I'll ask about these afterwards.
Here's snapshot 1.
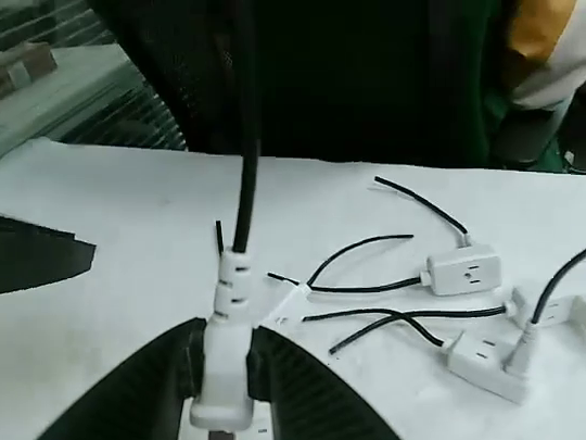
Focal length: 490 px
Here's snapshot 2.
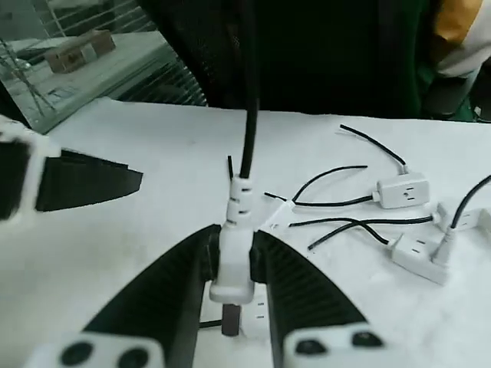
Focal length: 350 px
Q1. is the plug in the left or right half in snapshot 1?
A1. right

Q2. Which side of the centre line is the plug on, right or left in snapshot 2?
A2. right

